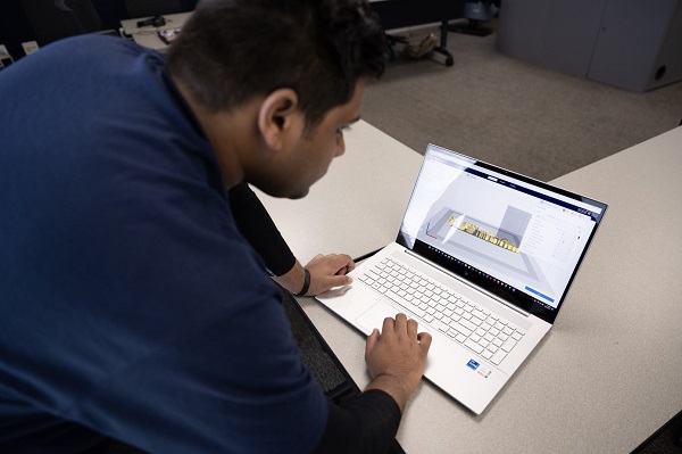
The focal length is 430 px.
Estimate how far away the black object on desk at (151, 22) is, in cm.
287.7
